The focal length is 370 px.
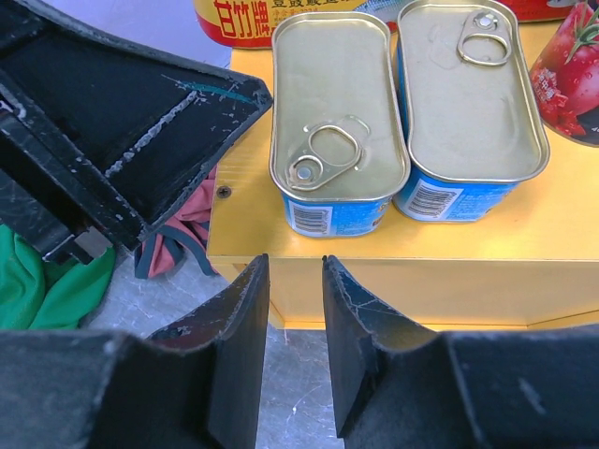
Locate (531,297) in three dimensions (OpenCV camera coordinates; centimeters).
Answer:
(19.2, 6.0, 30.0)

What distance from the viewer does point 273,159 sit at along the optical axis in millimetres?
148

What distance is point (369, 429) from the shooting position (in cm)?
6.6

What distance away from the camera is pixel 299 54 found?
167 mm

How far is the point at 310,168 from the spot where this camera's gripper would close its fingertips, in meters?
0.04

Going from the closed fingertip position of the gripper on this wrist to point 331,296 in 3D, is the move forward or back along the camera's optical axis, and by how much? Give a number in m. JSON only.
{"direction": "back", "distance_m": 0.043}

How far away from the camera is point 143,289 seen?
0.54 m

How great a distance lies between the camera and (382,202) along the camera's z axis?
0.15 meters

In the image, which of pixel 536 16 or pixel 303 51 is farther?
pixel 536 16

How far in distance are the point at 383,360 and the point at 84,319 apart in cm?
58.8

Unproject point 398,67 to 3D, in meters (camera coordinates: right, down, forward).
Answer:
(0.047, -0.075, 0.173)

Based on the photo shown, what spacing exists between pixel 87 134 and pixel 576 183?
225 millimetres

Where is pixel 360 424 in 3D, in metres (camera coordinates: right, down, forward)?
(0.012, 0.039, 0.071)

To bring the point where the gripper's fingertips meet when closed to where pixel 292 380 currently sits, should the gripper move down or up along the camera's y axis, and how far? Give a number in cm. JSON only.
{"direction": "down", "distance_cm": 18.8}

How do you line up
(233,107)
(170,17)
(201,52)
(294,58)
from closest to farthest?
1. (233,107)
2. (294,58)
3. (170,17)
4. (201,52)

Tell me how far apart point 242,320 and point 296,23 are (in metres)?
0.15

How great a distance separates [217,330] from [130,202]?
0.06m

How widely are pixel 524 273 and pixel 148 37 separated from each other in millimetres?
634

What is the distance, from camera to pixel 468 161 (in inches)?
5.71

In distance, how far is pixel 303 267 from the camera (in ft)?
0.67

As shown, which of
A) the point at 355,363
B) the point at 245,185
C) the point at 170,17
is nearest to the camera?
the point at 355,363

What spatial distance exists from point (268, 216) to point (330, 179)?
0.185 feet

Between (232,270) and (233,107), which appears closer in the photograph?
(233,107)

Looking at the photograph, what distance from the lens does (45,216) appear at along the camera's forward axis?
10.3 cm

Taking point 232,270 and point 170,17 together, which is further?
point 170,17

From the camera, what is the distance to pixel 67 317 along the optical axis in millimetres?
494

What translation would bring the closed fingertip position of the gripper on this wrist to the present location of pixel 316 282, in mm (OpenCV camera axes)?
(13, 22, 96)
